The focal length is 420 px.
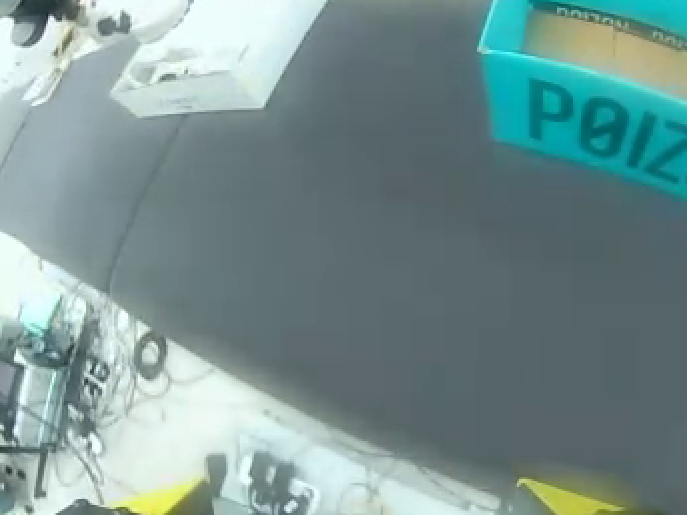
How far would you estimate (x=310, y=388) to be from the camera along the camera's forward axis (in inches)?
18.88

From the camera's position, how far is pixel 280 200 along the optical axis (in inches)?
23.17

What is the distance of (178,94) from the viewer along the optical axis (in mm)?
705

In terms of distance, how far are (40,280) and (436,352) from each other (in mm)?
2564

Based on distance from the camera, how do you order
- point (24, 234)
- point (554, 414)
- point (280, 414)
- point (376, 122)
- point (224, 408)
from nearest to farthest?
point (554, 414)
point (376, 122)
point (24, 234)
point (280, 414)
point (224, 408)

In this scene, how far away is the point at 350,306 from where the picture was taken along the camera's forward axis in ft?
1.619

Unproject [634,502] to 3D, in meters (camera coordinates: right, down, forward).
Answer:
(0.300, 0.237, 0.301)

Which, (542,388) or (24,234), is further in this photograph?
(24,234)

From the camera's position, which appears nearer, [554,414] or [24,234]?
[554,414]

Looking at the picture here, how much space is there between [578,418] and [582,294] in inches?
5.18

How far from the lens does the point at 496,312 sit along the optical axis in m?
0.428

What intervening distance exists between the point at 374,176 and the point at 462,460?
14.16 inches

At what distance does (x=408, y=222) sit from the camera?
503mm

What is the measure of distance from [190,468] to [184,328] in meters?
1.078

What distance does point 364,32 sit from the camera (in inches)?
25.87

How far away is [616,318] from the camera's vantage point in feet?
1.231

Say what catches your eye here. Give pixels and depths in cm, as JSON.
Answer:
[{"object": "teal box", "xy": [654, 100], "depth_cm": 29.6}]

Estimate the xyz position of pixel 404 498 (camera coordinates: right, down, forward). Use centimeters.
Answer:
(15.8, 63.0, 97.4)
